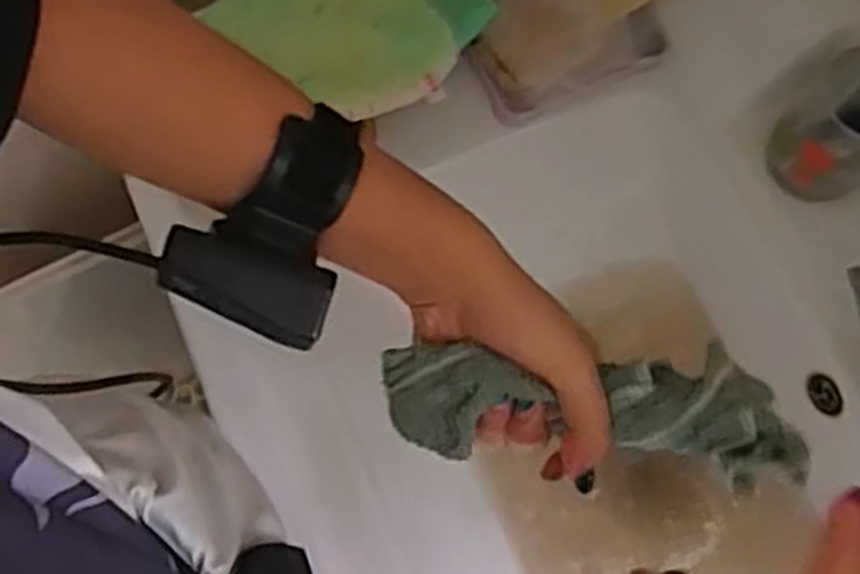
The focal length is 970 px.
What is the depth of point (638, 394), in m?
0.399
